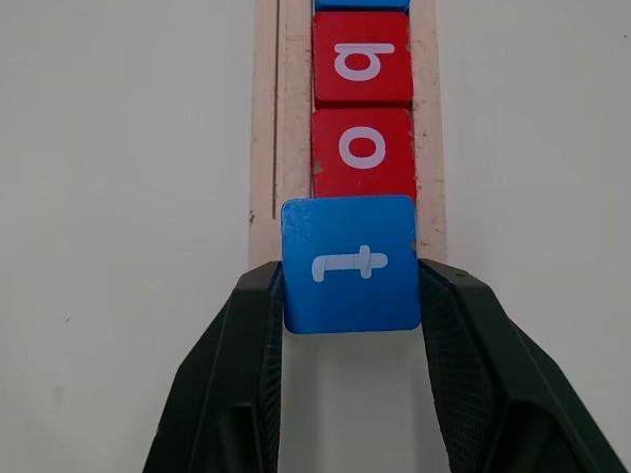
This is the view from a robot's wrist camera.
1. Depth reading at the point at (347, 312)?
0.093 m, roughly.
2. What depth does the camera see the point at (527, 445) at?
Its depth is about 0.062 m.
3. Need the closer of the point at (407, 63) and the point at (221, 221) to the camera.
The point at (407, 63) is closer.
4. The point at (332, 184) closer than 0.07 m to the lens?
No
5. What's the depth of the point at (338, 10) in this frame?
Somewhere near 0.114 m.
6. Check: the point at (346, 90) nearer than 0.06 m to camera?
No
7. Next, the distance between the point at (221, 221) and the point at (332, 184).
Looks like 0.056 m.
